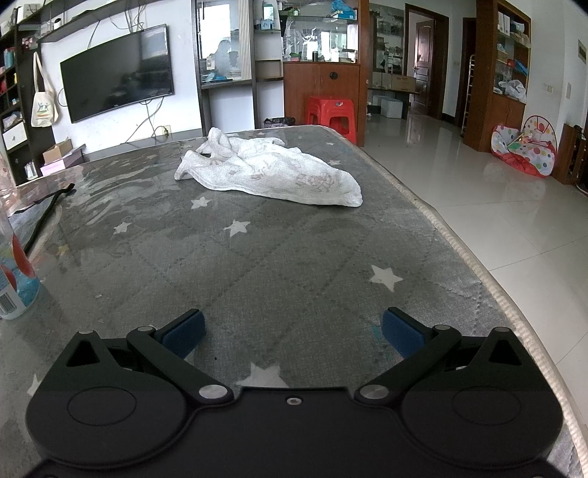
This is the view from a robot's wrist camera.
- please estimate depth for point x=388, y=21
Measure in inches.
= 110.5
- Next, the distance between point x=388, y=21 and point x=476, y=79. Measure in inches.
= 63.7
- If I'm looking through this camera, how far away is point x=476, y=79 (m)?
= 2.242
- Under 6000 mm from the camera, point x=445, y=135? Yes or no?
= yes
